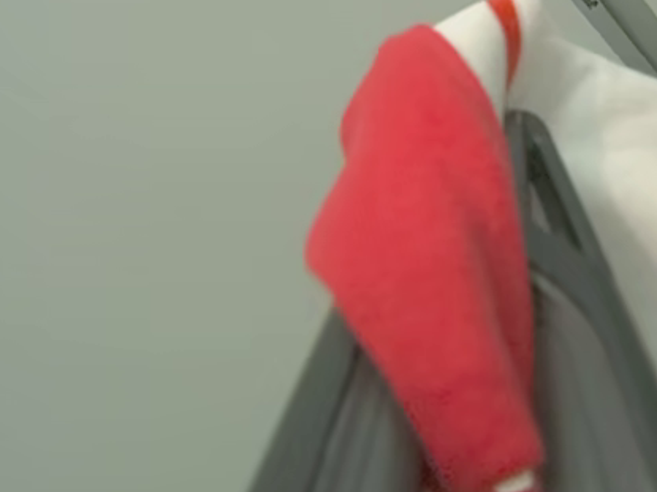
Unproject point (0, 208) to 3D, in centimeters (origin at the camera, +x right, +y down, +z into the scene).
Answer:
(-21.0, -2.7, 53.9)

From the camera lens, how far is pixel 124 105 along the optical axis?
56.6cm

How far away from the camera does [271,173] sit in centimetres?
61.8

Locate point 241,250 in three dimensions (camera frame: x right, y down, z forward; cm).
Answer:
(-6.3, 0.2, 61.0)

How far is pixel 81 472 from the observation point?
0.575 m

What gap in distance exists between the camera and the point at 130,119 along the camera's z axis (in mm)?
569

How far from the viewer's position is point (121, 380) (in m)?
0.581

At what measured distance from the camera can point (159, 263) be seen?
0.586 metres

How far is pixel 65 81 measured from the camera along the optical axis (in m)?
0.549

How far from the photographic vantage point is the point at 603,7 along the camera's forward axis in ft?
2.500

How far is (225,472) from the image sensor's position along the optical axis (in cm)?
61.5

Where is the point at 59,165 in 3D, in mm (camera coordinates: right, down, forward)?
(-180, -57, 552)
